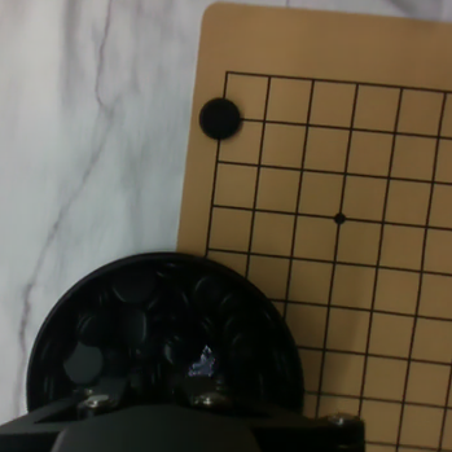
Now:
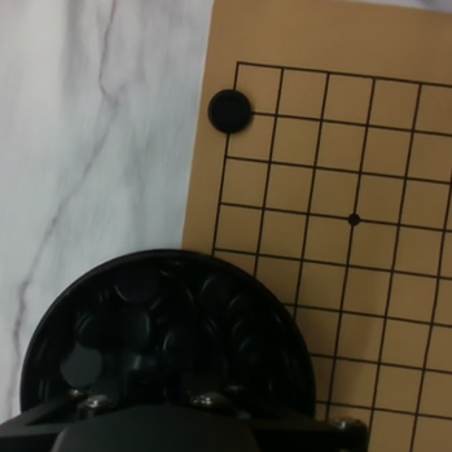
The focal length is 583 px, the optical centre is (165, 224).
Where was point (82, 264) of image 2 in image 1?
[83, 267]
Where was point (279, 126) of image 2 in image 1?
[267, 131]
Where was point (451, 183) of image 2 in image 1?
[432, 182]
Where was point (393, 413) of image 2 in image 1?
[380, 402]
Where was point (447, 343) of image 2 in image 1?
[431, 334]
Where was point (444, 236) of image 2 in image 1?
[427, 232]
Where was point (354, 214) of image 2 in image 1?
[340, 213]
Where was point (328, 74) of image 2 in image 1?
[313, 81]
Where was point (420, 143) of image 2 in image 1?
[402, 144]
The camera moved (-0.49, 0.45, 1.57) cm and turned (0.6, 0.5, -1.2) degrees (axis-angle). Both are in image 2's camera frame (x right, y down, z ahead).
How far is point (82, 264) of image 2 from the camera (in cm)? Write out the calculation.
Match in image 1: (83, 267)
Lens distortion: small
Without the rotation = (83, 267) rotated by (-0.6, -0.5, 1.2) degrees = (77, 271)
Parallax in y = 271 - 264 = 7 px, too small to triangulate
Depth ~ 29.7 cm
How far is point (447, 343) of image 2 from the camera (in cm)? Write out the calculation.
Match in image 1: (431, 334)
Lens distortion: small
Without the rotation = (431, 334) rotated by (-0.6, -0.5, 1.2) degrees = (423, 345)
Parallax in x = 423 - 447 = -24 px
Pixels from centre = 423 - 165 = 258 px
Depth = (focal length * move right - pixels from centre * move ahead) / parallax = (583 * (-0.49) - 258 * 1.57) / (-24) = (-285.67 - 405.06) / (-24) = -690.73 / (-24) = 28.8 cm
